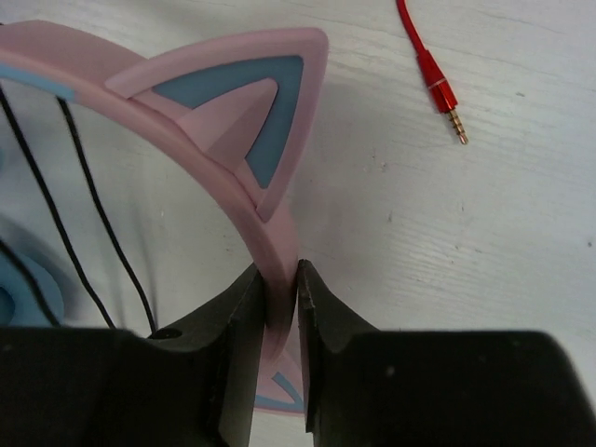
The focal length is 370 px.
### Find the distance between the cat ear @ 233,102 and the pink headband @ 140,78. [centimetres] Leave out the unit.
2.2

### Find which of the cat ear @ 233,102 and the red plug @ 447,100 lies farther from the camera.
red plug

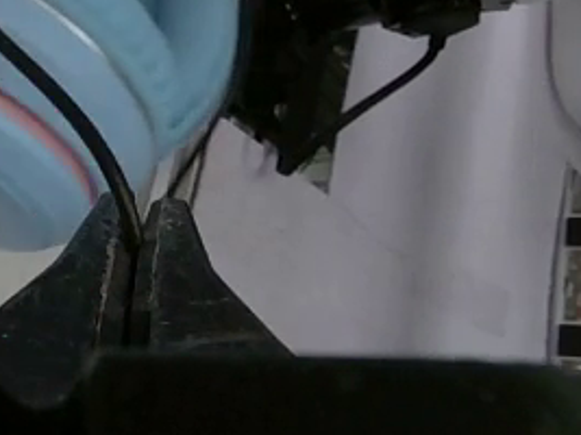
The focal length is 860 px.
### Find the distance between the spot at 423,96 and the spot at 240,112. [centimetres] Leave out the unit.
22.9

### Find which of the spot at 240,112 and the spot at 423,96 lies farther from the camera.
spot at 423,96

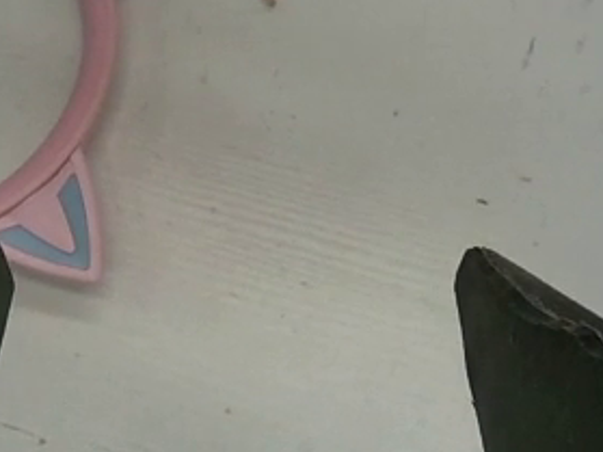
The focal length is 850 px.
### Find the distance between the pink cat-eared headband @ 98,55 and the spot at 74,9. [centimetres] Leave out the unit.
3.7

